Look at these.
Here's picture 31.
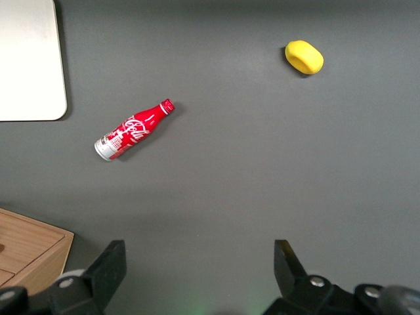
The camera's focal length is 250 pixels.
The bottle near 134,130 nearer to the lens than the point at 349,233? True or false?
true
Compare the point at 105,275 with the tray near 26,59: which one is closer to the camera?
the point at 105,275
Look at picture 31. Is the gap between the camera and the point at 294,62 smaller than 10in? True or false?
false
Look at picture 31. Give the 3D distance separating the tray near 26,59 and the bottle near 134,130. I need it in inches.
around 11.5in
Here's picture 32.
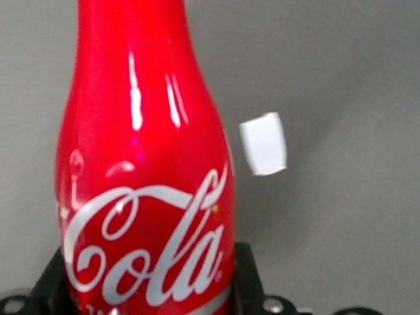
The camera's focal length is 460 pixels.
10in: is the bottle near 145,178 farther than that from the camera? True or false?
false
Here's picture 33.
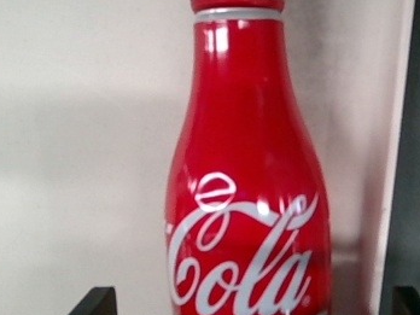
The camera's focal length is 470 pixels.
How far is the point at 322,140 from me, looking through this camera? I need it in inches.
around 6.9in
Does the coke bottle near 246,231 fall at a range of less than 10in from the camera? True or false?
true
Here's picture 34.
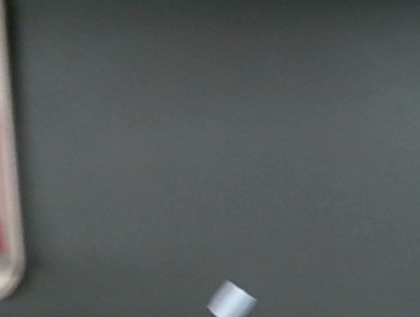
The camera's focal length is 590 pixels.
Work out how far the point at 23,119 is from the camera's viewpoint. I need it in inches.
around 19.1in
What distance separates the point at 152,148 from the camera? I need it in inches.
around 18.7in
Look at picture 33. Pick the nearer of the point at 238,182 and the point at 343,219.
the point at 238,182
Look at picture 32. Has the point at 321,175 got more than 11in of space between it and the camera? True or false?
false
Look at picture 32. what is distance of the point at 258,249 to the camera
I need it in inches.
around 9.4in
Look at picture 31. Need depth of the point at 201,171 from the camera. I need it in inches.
around 23.3in
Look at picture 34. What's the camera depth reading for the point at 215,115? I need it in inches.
around 18.5in
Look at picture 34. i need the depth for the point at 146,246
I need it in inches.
around 18.8in
